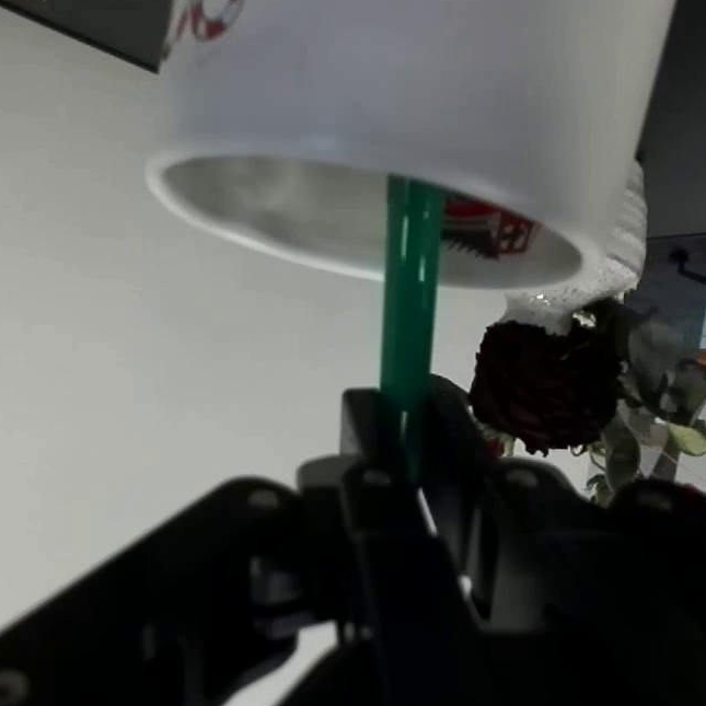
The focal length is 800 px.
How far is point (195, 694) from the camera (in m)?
0.106
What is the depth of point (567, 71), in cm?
12.6
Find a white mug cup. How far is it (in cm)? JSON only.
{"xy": [444, 70], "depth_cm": 12.0}
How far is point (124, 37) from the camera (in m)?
0.347
